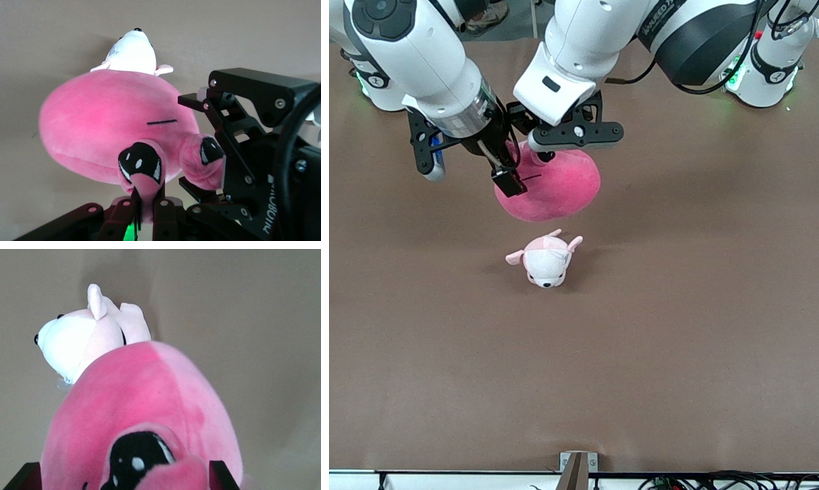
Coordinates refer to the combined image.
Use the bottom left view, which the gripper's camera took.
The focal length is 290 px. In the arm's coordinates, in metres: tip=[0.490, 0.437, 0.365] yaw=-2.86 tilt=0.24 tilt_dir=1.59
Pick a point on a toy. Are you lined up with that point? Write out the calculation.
Toy: at (142, 403)
Going straight down, the gripper lands at: (125, 466)
Offset right in the picture: about 0.010 m
Offset up in the picture: about 0.031 m
Picture right, in the arm's axes = (cos(yaw), sin(yaw)) = (cos(-2.86), sin(-2.86)) = (-0.961, -0.278)
Picture up, in the arm's axes = (-sin(yaw), cos(yaw)) = (0.278, -0.961)
Move = offset right * picture right + offset up * picture up = 0.010 * (-0.961, -0.278) + 0.031 * (0.278, -0.961) = (-0.001, -0.033) m
New position = tip + move = (0.490, 0.437) + (-0.001, -0.033) = (0.489, 0.404) m
Distance to move = sqrt((-0.001)^2 + (-0.033)^2) = 0.033 m
Lined up (within 0.02 m)? 0.033 >= 0.02, so no
